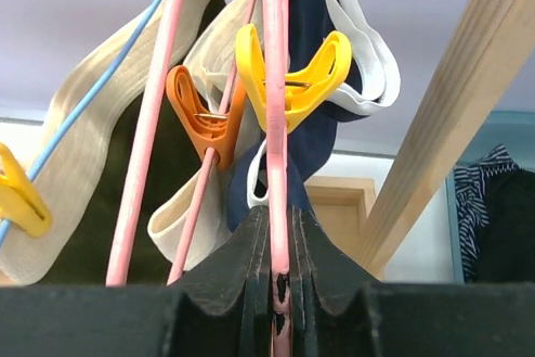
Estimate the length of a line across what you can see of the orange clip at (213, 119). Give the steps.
Real size ~ 2.9 cm
Edge pixels: (176, 112), (239, 125)
Size in pixels = sqrt((239 - 176)**2 + (125 - 112)**2) = 64 px
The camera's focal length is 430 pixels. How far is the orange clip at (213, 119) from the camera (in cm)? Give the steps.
Distance from the camera = focal length * real size / size in pixels = 430 * 2.9 / 64 = 19.5 cm
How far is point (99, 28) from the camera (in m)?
0.514
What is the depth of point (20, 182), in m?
0.172
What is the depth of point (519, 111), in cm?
58.4
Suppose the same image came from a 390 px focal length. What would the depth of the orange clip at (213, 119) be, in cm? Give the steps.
Distance from the camera = focal length * real size / size in pixels = 390 * 2.9 / 64 = 17.7 cm
